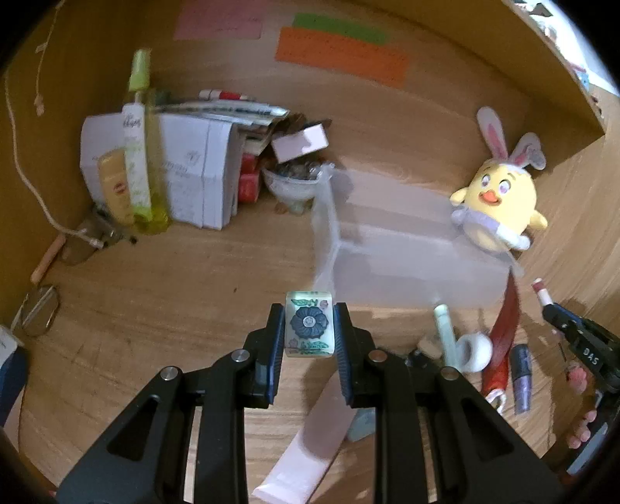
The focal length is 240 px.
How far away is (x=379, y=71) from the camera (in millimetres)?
289

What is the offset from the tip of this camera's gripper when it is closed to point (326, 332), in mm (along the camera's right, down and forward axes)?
(8, 4, -23)

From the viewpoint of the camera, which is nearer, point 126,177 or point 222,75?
point 126,177

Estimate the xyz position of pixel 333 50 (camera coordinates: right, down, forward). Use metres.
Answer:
(0.036, -0.307, 0.268)

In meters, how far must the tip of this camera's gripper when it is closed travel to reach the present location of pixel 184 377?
0.079

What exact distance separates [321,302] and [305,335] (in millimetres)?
19

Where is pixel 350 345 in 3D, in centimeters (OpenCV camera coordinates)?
(1.5, 3.6, 8.4)

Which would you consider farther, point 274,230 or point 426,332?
point 274,230

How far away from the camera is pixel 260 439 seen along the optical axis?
4.77 inches

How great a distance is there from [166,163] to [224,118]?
86 millimetres

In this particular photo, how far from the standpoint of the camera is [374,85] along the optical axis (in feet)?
1.008

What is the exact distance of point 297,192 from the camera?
31.9cm

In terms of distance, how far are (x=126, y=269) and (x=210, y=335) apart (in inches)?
5.09

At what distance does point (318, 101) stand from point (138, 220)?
314 mm

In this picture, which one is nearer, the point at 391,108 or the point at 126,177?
the point at 126,177

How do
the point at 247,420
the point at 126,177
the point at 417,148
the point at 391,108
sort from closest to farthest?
the point at 247,420 < the point at 126,177 < the point at 391,108 < the point at 417,148

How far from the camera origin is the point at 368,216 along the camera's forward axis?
338 mm

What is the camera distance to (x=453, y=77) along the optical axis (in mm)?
280

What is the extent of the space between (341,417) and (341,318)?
0.316 ft

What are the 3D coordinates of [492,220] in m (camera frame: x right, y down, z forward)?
(0.303, -0.050, 0.307)

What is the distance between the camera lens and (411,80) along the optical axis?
296 millimetres

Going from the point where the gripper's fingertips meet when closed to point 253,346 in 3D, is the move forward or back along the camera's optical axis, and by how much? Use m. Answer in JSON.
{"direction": "back", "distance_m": 0.048}

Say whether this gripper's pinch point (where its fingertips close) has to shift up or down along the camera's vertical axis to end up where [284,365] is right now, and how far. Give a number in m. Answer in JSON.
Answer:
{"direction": "down", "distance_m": 0.055}

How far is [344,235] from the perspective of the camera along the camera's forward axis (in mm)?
319

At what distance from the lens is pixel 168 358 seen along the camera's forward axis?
15.0 cm

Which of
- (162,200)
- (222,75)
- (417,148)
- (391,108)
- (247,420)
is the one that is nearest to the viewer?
(247,420)

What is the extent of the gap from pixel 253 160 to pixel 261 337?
0.249 metres
